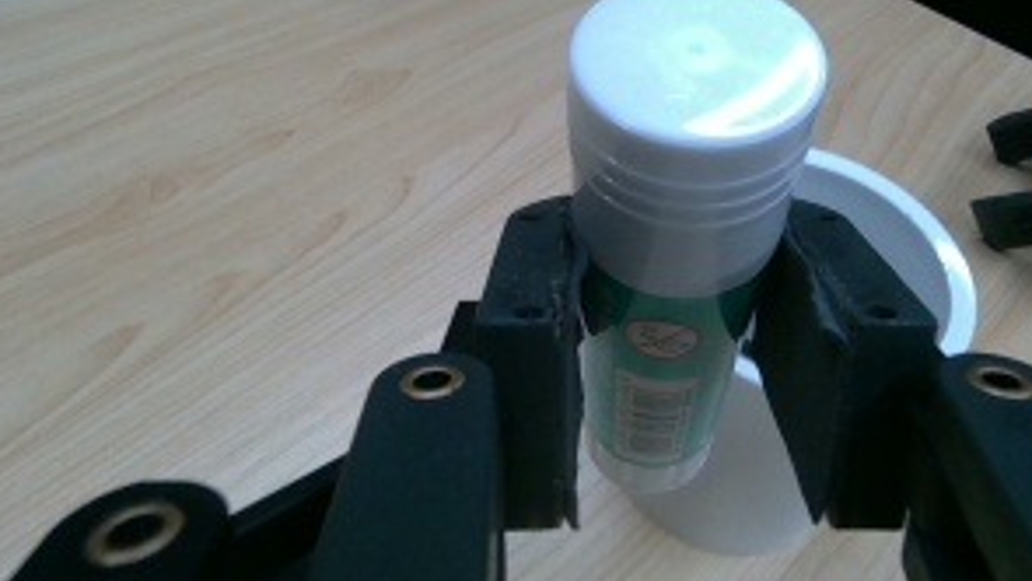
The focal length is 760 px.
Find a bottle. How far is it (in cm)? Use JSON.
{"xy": [694, 50], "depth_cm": 7.7}
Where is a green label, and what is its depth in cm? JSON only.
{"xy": [662, 341], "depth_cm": 9.3}
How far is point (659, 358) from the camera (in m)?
0.095
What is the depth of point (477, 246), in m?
0.307
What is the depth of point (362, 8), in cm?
41.2
